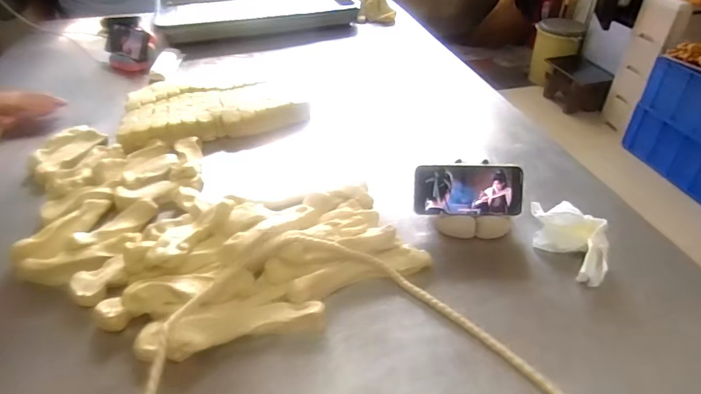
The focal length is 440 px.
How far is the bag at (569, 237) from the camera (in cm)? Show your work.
Opposite edges: (530, 203), (598, 286)
Real size parallel to the image plane ≈ 14.4 cm
Size in pixels = √((598 - 530)² + (286 - 203)²) = 107 px
Distance = focal length · real size / size in pixels = 440 · 14.4 / 107 = 59.2 cm
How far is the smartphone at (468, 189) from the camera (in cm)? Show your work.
Opposite edges: (414, 189), (523, 190)
Real size parallel to the image plane ≈ 15.5 cm
Size in pixels = √((523 - 414)² + (190 - 189)²) = 109 px
Distance = focal length · real size / size in pixels = 440 · 15.5 / 109 = 62.6 cm
